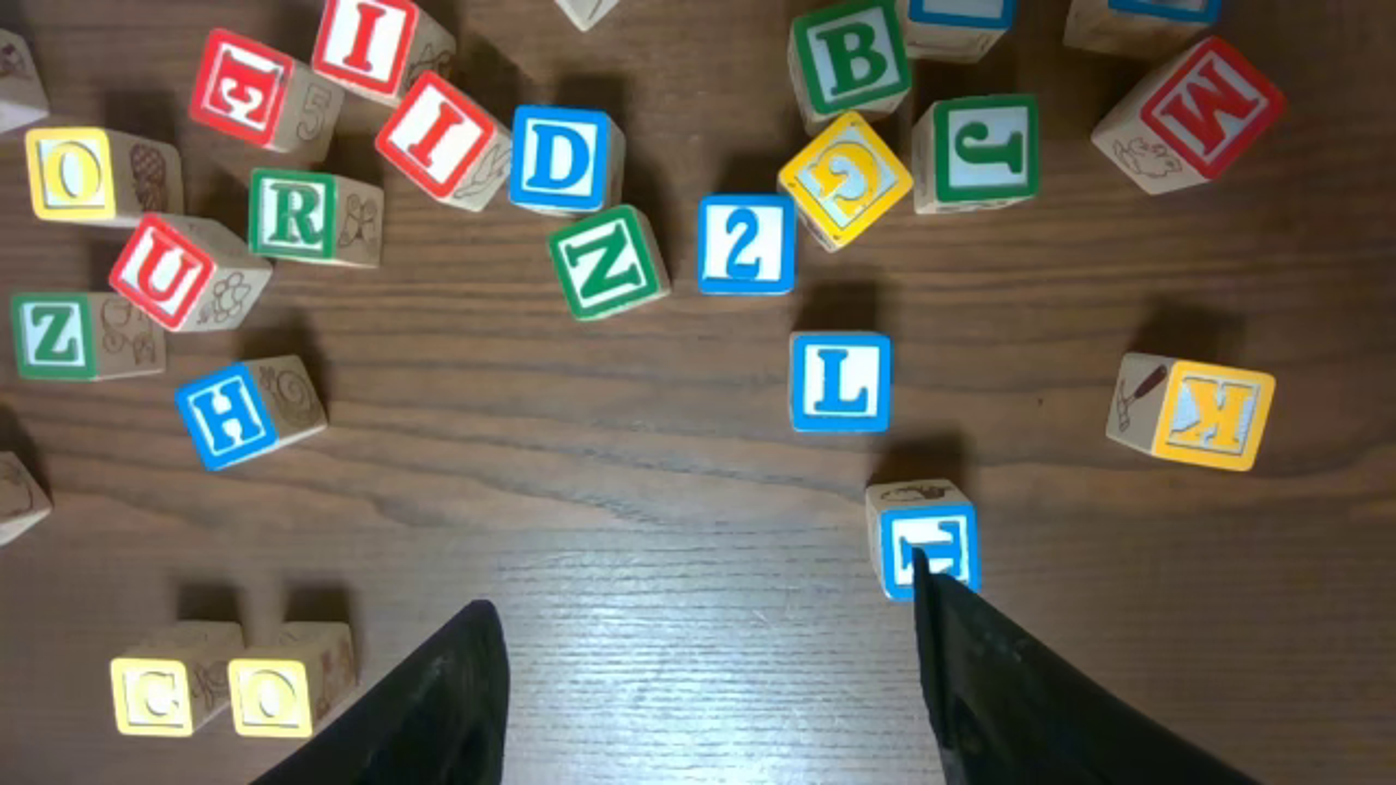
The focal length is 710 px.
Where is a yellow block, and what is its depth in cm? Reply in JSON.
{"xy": [1213, 417], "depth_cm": 21.1}
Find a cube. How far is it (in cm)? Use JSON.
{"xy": [840, 360], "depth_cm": 21.9}
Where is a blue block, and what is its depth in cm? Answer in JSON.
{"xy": [749, 240], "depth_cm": 21.7}
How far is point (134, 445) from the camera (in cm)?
27.8
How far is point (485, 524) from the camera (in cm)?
26.9
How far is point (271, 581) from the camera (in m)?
0.280
